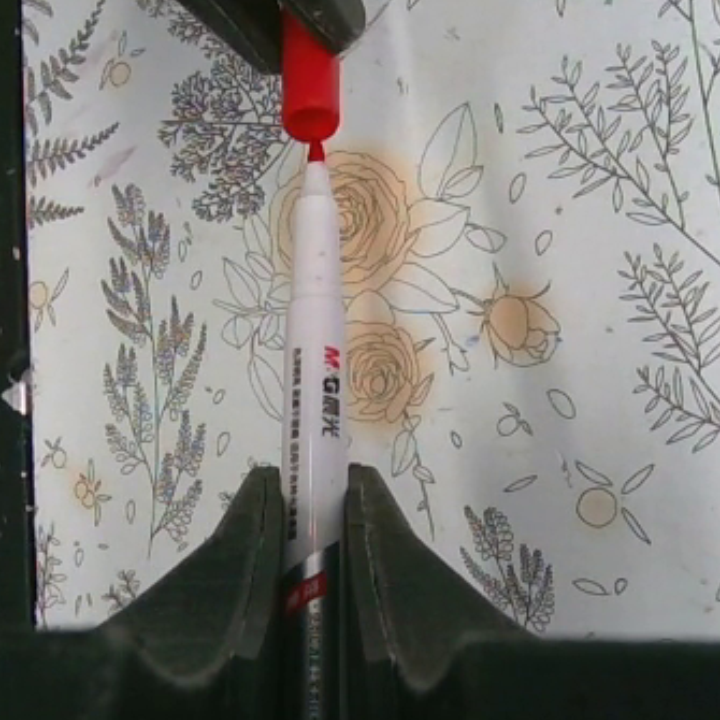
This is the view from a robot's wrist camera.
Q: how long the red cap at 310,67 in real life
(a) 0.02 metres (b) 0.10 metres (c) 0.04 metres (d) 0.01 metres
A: a
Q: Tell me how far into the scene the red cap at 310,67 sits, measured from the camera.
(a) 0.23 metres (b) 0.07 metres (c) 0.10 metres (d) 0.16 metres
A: d
